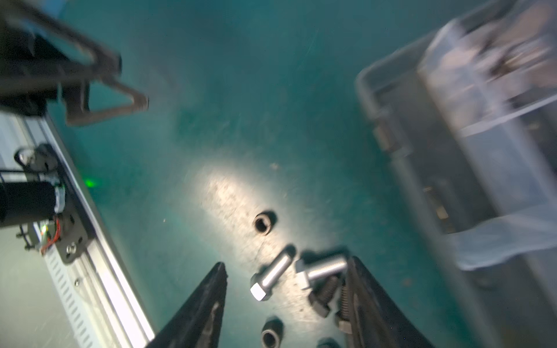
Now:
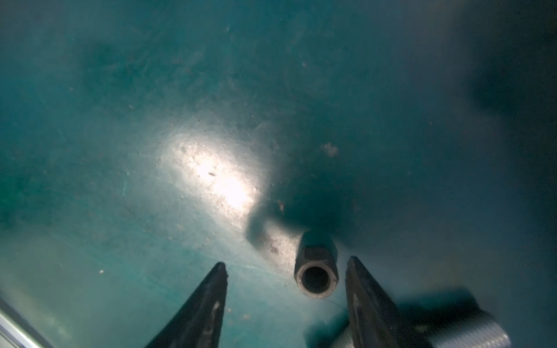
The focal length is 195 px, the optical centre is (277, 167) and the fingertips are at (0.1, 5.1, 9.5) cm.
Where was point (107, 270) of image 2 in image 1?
[167, 220]
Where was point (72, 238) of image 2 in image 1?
[155, 201]
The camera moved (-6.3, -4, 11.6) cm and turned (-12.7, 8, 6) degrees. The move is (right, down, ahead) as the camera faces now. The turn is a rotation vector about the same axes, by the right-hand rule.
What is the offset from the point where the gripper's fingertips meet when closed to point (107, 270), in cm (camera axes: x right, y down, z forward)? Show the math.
Same point in image 1: (167, 220)
Lens distortion: small
With the camera's turn undone = (167, 220) rotated by (12.7, -8, -6) degrees = (138, 191)
Disparity in y = 191 - 270 = -79 px
Pixels from centre = 191 - 167 = 24 px
Depth = (focal length * move down - pixels from centre * move ahead) / disparity = (195 * (-4) - 24 * 11.6) / (-79) = (-780 - 278.4) / (-79) = -1058.4 / (-79) = 13.4 cm
Right of the camera ≈ -11.7 cm
Down from the camera ≈ 6.6 cm
From the fingertips = (right, down, depth) - fingertips = (-11.7, 6.6, 13.4) - (0.1, 5.1, 9.5) = (-11.8, 1.5, 3.9) cm
Between the fingers? no
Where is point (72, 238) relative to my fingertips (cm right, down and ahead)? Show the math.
Same point in image 1: (155, 201)
Lens distortion: small
With the camera's turn undone = (155, 201) rotated by (12.7, -8, -6) degrees = (119, 174)
Disparity in y = 174 - 238 = -64 px
Pixels from centre = 174 - 167 = 7 px
Depth = (focal length * move down - pixels from centre * move ahead) / disparity = (195 * (-4) - 7 * 11.6) / (-64) = (-780 - 81.2) / (-64) = -861.2 / (-64) = 13.5 cm
Right of the camera ≈ -14.2 cm
Down from the camera ≈ 4.6 cm
From the fingertips = (right, down, depth) - fingertips = (-14.2, 4.6, 13.5) - (0.1, 5.1, 9.5) = (-14.3, -0.5, 4.0) cm
Between the fingers? no
